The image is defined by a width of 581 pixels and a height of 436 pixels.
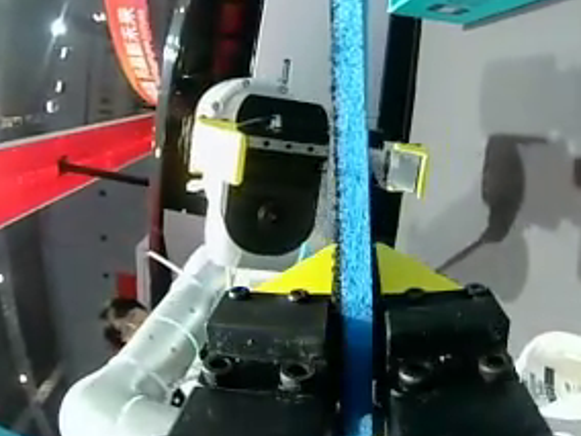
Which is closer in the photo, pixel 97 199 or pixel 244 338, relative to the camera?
pixel 244 338

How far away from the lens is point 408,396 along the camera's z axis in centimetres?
7.3

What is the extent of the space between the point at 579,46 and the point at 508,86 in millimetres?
163

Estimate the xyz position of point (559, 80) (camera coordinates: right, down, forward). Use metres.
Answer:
(0.292, -0.135, 0.388)

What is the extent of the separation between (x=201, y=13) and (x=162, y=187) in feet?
3.807

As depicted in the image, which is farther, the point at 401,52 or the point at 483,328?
the point at 401,52

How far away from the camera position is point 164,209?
9.493 feet

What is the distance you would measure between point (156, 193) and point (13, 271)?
4.731 m

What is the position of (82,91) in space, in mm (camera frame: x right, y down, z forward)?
(-3507, -1842, 6427)

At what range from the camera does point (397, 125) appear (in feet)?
8.559

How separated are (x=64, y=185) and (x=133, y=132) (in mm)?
1518

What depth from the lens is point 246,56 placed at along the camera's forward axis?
264.1 cm

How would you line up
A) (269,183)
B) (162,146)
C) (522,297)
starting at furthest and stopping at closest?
(162,146) > (522,297) > (269,183)

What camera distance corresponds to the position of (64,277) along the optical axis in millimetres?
6767

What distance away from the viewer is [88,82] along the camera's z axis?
21.173ft

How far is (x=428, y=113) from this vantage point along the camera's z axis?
84.2 cm

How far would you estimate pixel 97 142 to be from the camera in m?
6.661

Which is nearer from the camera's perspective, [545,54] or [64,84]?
[545,54]

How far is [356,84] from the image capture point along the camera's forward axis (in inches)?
3.11

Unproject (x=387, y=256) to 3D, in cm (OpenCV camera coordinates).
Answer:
(2.4, 1.0, 10.9)

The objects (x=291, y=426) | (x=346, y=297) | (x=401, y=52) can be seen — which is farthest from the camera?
(x=401, y=52)

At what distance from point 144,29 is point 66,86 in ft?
5.317

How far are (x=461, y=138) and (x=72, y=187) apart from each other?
7.037 m
